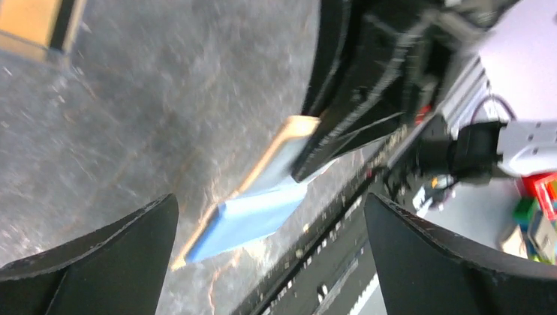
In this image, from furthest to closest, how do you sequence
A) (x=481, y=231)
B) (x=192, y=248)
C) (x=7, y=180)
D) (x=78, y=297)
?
(x=481, y=231) → (x=7, y=180) → (x=192, y=248) → (x=78, y=297)

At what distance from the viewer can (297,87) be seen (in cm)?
43.7

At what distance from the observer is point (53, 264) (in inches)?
2.83

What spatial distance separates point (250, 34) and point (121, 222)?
342mm

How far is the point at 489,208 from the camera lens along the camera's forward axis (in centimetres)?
70.1

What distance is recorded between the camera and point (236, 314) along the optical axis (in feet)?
1.246

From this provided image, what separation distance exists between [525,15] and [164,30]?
2.116 ft

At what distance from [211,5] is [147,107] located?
0.468ft

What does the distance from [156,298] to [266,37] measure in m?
0.359

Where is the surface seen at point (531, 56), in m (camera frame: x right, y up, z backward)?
(0.494, 0.198, -0.637)

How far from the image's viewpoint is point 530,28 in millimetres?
609

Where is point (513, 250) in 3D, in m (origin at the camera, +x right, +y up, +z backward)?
(0.523, -0.206, -0.719)

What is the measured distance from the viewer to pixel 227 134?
380 mm

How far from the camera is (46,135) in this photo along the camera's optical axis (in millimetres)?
285

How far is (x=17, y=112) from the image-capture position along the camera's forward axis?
0.902 feet

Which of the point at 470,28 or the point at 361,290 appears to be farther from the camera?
the point at 361,290

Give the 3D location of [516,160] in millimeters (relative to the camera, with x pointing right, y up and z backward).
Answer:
(302, -4, -411)

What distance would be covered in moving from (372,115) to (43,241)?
0.295m

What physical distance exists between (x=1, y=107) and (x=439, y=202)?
0.632 metres

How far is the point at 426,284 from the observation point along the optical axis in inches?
3.59

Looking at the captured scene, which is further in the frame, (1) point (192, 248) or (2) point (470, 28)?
(1) point (192, 248)

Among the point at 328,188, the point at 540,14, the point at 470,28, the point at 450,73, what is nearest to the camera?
the point at 470,28

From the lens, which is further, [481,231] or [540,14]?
[481,231]
